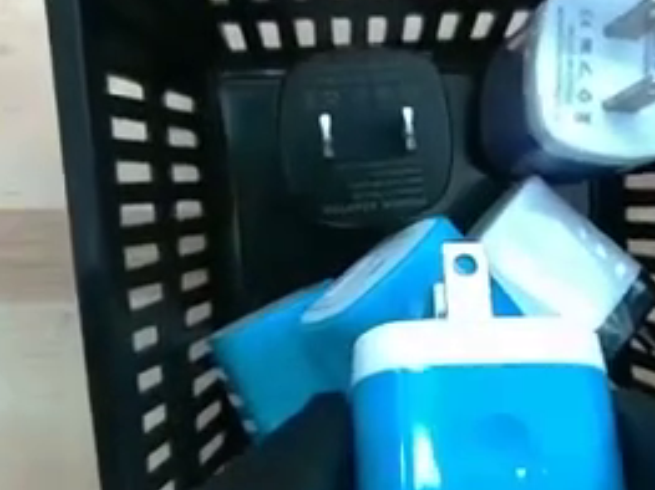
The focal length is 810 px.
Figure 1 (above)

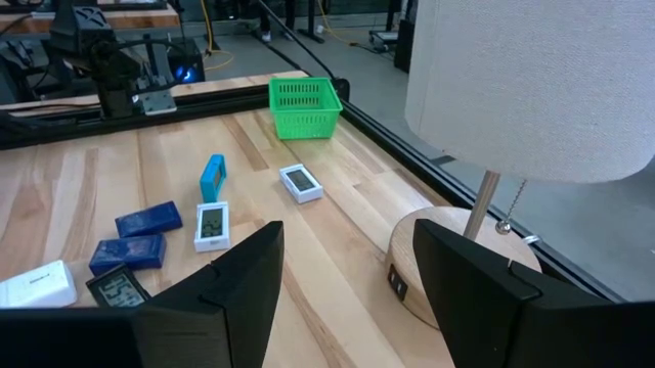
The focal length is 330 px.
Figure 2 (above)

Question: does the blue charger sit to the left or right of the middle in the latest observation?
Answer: left

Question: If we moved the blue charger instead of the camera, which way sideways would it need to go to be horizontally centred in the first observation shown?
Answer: left

